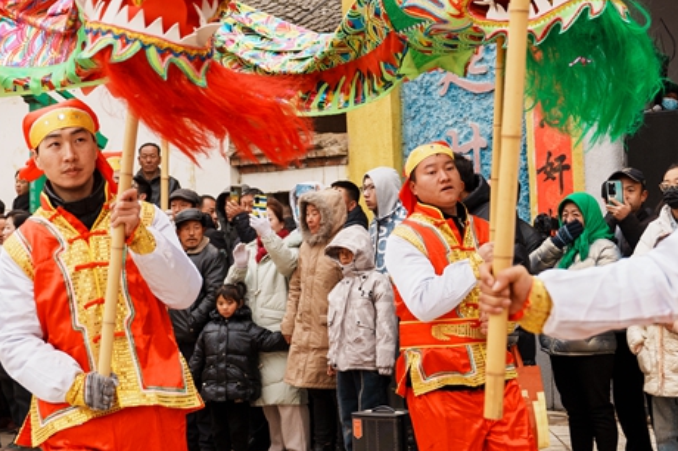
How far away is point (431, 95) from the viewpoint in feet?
34.0

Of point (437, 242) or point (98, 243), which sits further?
point (437, 242)

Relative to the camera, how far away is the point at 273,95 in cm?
469

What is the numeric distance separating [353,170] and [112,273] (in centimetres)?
687

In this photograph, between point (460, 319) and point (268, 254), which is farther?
point (268, 254)

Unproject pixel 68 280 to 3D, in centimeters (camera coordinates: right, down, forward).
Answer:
(-82, 17, 421)

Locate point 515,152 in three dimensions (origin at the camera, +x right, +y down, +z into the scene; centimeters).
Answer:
(38, -16, 300)

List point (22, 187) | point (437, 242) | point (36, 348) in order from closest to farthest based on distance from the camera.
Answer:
point (36, 348), point (437, 242), point (22, 187)

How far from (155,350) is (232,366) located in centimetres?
403

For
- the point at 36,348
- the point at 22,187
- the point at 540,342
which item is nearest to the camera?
the point at 36,348

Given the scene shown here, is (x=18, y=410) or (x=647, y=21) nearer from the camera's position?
(x=647, y=21)

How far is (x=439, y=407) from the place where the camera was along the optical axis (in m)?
5.14

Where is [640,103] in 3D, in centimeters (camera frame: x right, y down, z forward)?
(98, -40, 448)

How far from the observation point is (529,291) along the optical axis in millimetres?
2802

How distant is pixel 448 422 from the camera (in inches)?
201

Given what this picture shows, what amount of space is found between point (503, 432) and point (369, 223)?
356cm

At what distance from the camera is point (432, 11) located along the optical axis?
479 centimetres

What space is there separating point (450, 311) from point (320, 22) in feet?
27.9

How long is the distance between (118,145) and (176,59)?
9.56 metres

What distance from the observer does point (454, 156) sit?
217 inches

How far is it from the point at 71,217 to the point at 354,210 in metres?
3.92

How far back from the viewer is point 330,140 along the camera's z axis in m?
11.3

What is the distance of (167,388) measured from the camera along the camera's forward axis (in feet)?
13.7
